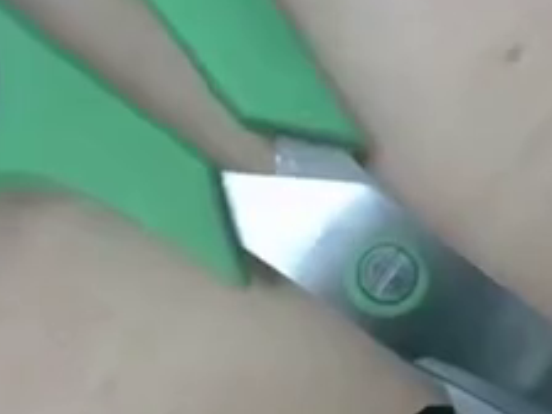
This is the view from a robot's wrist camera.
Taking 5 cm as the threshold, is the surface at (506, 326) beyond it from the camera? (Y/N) Y
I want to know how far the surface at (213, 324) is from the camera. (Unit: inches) 4.3 in
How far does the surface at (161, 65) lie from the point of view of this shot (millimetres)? 114 mm
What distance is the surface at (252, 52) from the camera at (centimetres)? 10.7 cm
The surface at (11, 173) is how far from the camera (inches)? 4.5 in
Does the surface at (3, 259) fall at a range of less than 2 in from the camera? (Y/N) N
